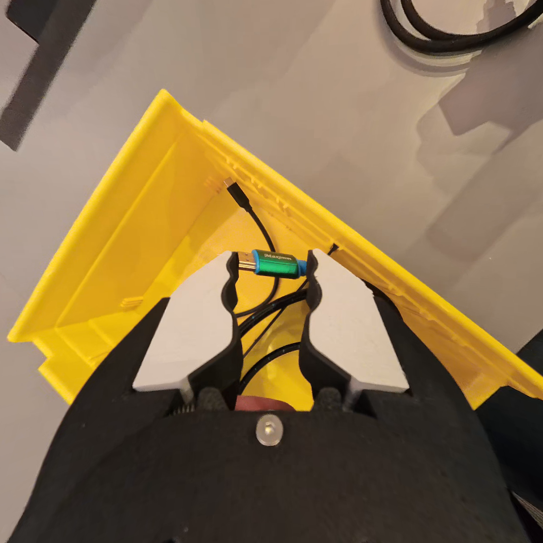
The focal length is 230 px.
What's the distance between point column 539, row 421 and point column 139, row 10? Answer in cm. 59.0
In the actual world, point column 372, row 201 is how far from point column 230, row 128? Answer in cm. 16.6
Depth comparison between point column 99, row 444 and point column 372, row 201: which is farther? point column 372, row 201
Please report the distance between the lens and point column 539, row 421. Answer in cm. 21.1
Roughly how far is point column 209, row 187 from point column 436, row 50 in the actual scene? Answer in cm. 23.1
